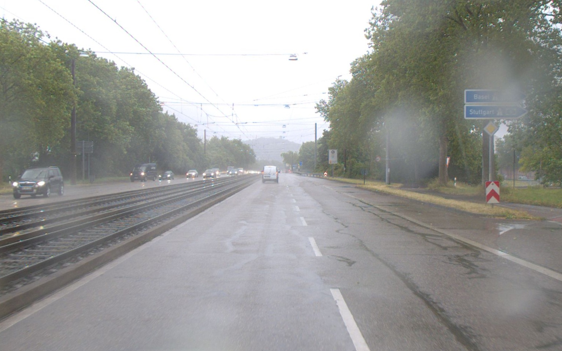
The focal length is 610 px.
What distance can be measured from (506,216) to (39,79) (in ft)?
146

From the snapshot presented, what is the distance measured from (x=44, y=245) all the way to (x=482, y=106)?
17.3 m

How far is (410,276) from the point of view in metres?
8.87

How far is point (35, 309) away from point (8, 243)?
24.7 ft

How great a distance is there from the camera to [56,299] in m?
7.39

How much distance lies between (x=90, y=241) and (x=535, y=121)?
88.9ft

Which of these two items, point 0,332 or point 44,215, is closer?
point 0,332

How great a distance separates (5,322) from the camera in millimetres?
6270

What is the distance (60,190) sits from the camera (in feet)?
116

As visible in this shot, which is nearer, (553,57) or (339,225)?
(339,225)

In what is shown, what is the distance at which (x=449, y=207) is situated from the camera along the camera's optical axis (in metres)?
24.5

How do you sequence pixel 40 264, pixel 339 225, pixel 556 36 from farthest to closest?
1. pixel 556 36
2. pixel 339 225
3. pixel 40 264

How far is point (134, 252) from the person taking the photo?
1150cm

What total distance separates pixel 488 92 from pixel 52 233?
16.9m

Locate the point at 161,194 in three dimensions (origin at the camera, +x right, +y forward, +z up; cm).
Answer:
(-782, 4075, -120)

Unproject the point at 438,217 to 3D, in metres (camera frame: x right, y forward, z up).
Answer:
(5.19, 19.80, -1.32)

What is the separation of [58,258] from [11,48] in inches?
1676

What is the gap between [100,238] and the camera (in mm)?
15369

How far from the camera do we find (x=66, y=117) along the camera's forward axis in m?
61.7

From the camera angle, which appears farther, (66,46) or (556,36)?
(66,46)

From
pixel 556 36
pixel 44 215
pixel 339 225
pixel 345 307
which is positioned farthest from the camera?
pixel 556 36

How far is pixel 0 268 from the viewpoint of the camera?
10.9 metres

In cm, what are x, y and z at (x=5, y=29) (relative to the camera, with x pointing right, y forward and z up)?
(-2448, 5590, 1245)
